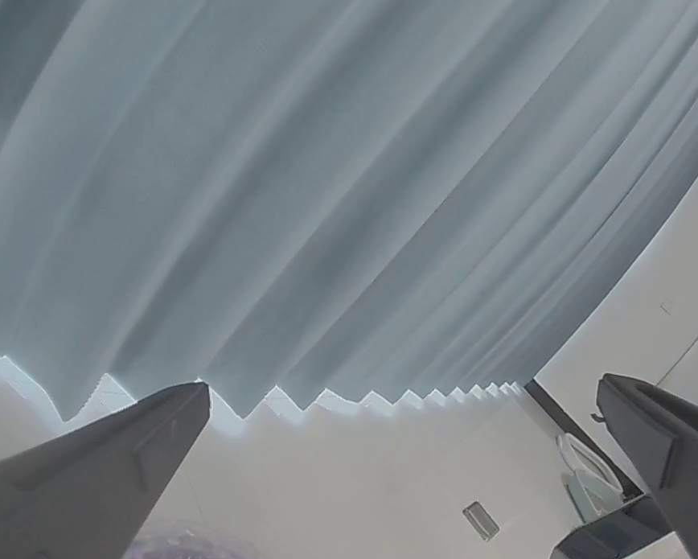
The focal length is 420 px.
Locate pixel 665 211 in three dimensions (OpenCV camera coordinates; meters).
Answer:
(1.749, -0.298, 1.904)

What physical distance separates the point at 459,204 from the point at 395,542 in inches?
31.29

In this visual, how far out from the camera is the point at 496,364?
179.6 centimetres

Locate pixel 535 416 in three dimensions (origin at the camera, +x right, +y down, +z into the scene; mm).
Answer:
(1053, 832, 2284)

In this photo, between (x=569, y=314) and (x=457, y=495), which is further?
(x=569, y=314)

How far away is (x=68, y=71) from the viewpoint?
330 mm

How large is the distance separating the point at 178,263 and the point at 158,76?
0.31 m

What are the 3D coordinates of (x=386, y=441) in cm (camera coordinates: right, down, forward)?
(10.4, 48.5, 123.9)

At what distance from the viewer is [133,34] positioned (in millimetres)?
358

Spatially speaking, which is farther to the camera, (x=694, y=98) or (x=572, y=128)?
(x=694, y=98)

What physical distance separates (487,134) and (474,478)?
1.19m

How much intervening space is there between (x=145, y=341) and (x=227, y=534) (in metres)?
0.37

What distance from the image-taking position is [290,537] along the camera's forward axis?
77.9 centimetres

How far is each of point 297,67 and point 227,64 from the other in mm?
84

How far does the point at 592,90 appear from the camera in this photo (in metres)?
0.74

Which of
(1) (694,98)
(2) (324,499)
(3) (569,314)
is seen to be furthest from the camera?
(3) (569,314)

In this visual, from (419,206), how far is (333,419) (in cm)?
70.9

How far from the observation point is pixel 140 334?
70.5 centimetres

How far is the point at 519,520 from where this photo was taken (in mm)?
1285

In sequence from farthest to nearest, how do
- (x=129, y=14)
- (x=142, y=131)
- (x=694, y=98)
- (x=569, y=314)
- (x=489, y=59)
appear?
(x=569, y=314), (x=694, y=98), (x=489, y=59), (x=142, y=131), (x=129, y=14)

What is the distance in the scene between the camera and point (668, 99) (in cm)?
99.6

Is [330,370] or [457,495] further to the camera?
[457,495]

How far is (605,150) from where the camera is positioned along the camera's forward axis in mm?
971
